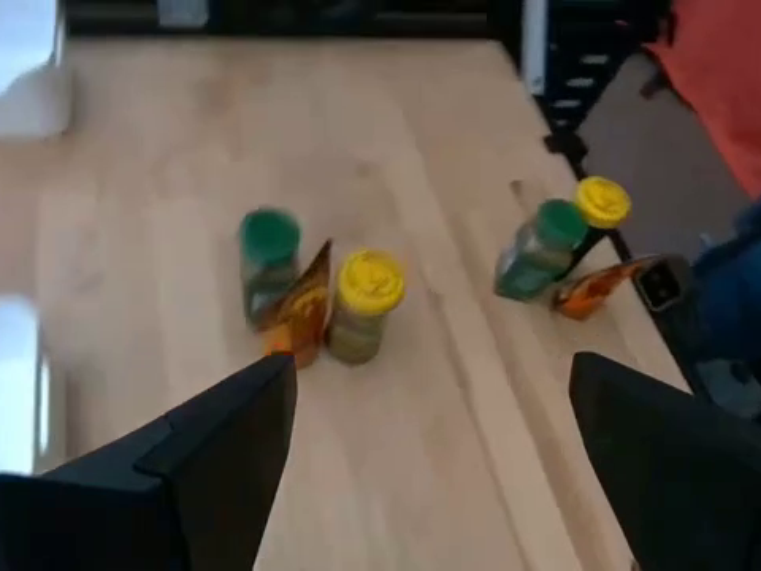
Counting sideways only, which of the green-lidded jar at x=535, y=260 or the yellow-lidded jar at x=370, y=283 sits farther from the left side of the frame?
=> the green-lidded jar
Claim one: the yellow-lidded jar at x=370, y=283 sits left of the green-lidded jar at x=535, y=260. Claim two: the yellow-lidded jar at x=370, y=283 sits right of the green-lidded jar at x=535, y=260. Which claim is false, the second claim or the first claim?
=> the second claim
